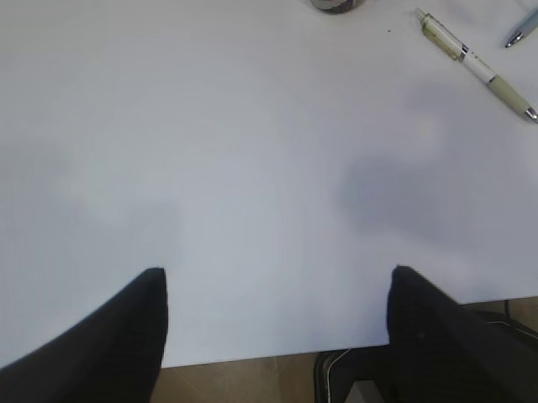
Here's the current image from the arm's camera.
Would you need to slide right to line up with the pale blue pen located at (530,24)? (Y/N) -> Y.
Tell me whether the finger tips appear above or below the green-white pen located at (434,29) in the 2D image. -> Below.
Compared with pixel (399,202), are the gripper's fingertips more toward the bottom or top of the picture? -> Bottom.
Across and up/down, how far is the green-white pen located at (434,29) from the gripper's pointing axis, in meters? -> Right: 0.146 meters / up: 0.071 meters.
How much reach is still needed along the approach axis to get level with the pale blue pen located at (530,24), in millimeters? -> 304 millimeters.
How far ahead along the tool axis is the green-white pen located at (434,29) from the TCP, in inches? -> 12.1 inches.
